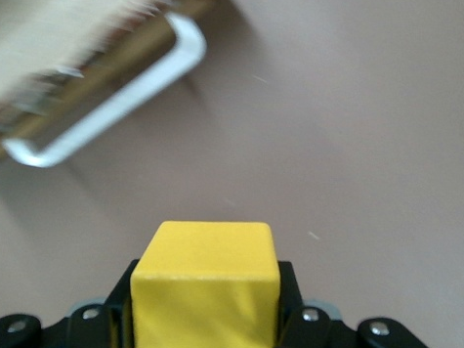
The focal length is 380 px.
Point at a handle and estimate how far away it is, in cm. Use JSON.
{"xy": [188, 52], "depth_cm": 37.1}
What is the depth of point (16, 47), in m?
0.322
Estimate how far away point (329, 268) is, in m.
0.435
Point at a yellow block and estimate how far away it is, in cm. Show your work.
Pixel: (204, 282)
Edge pixels: (132, 299), (277, 299)
Size in the image = 277 - 132 = 145 px
Real size ≈ 4.9 cm
Distance from the camera = focal length * real size / size in the image = 380 * 4.9 / 145 = 12.8 cm
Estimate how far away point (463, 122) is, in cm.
41.8
